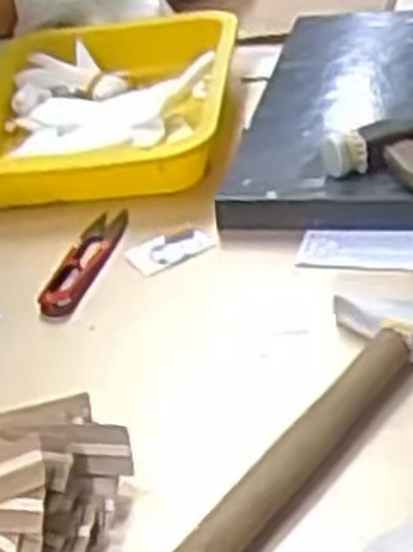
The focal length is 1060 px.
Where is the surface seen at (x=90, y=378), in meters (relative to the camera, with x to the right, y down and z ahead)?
(-0.064, 0.057, 0.592)

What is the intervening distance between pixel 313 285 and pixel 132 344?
10.9cm

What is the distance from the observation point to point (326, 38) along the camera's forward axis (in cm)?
85.7

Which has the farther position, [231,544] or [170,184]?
[170,184]

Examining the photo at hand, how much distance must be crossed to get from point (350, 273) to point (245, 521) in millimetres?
212

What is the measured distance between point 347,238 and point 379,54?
0.685 ft

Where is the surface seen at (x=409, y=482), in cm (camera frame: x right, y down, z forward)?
(9.3, 9.4, 47.7)

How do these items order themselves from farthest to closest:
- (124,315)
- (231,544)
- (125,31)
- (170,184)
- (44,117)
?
(125,31) → (44,117) → (170,184) → (124,315) → (231,544)

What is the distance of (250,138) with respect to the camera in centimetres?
73.9

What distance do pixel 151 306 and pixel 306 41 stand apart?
327 mm

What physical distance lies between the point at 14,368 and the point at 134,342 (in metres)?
0.07

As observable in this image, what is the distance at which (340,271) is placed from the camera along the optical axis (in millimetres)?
623

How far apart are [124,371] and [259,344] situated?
7.6cm

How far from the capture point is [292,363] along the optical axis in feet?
1.91

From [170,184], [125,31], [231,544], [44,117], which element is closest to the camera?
[231,544]

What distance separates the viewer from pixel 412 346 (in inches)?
21.31

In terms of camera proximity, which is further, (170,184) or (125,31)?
(125,31)

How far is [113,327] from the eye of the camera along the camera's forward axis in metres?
0.61

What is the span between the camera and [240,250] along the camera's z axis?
0.67 m

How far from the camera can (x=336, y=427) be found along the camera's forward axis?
49.9cm

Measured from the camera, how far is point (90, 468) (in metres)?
0.48

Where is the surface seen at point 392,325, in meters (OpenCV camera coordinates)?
(0.097, 0.025, 0.550)
